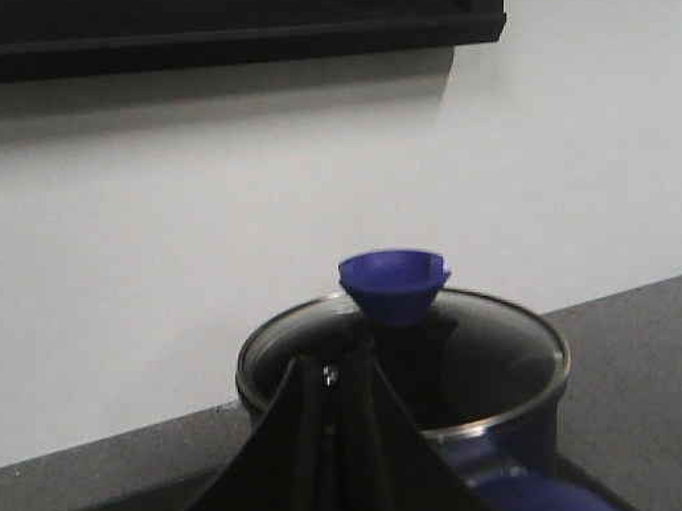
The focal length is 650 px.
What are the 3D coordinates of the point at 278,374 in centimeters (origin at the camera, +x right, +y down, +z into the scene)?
(-3.4, 6.3, 35.2)

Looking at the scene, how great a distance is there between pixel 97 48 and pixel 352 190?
25.5cm

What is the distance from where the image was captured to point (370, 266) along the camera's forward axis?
352mm

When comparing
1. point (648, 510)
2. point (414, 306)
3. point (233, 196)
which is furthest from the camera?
point (233, 196)

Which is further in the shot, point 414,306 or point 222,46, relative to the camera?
point 222,46

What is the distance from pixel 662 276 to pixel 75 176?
66.7 centimetres

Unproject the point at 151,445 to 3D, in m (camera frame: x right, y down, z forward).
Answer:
(-0.157, 0.157, 0.550)

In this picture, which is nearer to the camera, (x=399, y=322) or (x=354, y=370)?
(x=354, y=370)

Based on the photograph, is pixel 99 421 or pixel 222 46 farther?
pixel 99 421

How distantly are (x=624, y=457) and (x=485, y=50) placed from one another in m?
0.37

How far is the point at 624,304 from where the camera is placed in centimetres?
74.2

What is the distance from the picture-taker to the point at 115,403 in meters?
0.56

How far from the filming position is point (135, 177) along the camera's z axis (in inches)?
20.19

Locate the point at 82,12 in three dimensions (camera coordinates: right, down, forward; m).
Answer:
(-0.173, -0.163, 0.430)

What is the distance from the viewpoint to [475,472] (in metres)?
0.27

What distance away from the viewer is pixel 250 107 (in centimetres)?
53.6

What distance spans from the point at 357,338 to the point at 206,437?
24.5cm

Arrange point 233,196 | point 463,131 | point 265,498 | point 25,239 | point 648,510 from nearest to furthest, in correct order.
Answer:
point 265,498 < point 648,510 < point 25,239 < point 233,196 < point 463,131

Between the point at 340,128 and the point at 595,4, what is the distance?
30.0 cm

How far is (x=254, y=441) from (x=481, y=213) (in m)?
0.60

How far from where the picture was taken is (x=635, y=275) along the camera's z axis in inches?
30.56

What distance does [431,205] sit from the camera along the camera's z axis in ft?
2.08

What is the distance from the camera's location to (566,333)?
27.10 inches
